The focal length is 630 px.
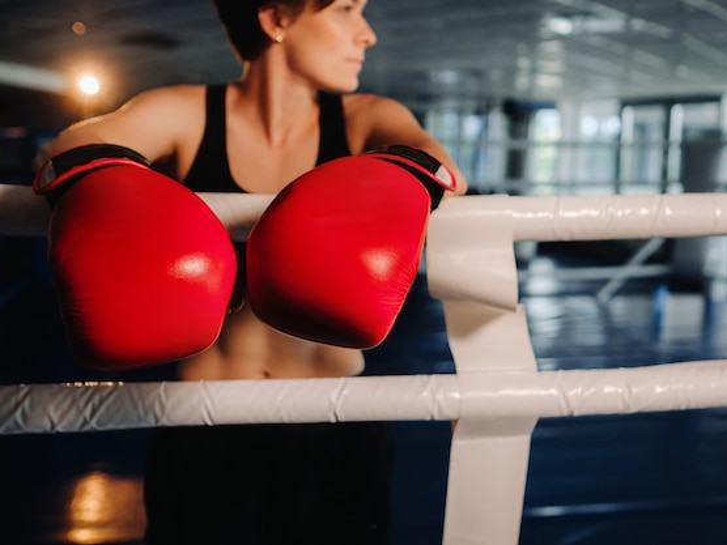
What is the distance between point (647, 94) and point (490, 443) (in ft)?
40.2

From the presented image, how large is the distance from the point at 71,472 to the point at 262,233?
122 centimetres

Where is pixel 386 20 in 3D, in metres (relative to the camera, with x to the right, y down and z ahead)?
(0.21, -2.29, 5.67)

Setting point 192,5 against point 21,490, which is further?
point 192,5

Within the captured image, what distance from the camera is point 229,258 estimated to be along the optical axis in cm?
43

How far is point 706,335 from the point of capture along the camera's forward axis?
2.57 metres

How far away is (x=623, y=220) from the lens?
1.71 feet

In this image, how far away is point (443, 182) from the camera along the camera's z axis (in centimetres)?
48

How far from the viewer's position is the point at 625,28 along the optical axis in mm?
5618

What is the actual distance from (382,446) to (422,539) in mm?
476

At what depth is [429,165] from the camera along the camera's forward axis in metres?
0.48

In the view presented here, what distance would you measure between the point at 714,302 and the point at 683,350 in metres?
1.06

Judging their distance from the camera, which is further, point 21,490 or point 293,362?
point 21,490

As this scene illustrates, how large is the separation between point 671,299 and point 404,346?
1694 millimetres

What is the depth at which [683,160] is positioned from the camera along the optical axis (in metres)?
3.24

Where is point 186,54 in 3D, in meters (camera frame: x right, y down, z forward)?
(-2.31, -2.85, 8.21)

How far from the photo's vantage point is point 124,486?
131 centimetres

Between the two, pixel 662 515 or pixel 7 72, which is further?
pixel 7 72

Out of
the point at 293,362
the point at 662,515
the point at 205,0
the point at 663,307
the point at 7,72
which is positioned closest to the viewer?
the point at 293,362

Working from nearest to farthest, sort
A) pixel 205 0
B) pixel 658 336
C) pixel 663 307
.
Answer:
pixel 658 336 → pixel 663 307 → pixel 205 0

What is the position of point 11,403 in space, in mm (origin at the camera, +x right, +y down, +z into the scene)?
(-280, 104, 504)

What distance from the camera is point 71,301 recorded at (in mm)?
400

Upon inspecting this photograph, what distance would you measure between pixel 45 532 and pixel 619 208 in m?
1.13
